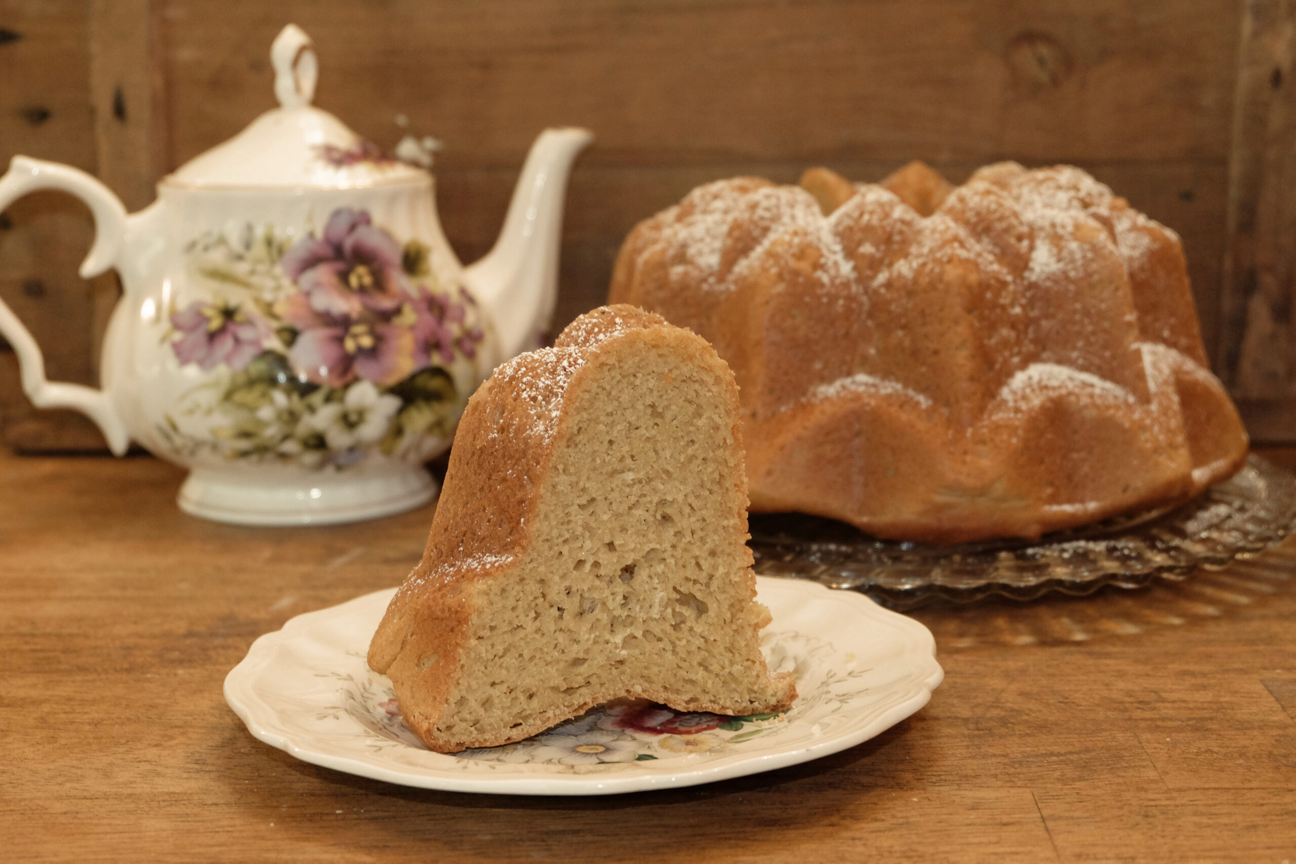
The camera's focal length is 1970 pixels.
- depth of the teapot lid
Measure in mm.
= 726
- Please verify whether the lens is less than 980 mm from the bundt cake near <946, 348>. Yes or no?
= Yes
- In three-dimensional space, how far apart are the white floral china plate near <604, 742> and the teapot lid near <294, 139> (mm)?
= 302
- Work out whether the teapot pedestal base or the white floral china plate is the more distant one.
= teapot pedestal base
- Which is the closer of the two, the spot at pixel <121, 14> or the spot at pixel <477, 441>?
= spot at pixel <477, 441>
